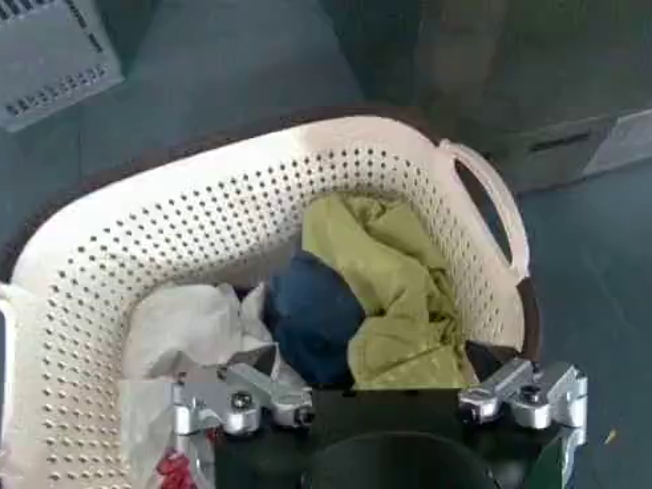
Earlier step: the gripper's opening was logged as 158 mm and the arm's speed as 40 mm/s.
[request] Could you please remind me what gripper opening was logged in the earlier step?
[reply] The gripper opening was logged as 158 mm.
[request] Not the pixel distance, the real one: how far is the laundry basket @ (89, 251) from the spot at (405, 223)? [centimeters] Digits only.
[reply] 29.1
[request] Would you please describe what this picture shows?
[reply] A robot's gripper is held over a cream-coloured perforated basket containing green, dark blue and whitish fabric, with some red at the bottom edge.
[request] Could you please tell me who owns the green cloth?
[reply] I can't tell who owns the green cloth from this photo.
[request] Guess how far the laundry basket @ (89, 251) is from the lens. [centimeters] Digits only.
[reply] 40.7
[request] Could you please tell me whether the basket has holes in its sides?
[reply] Yes, it does.
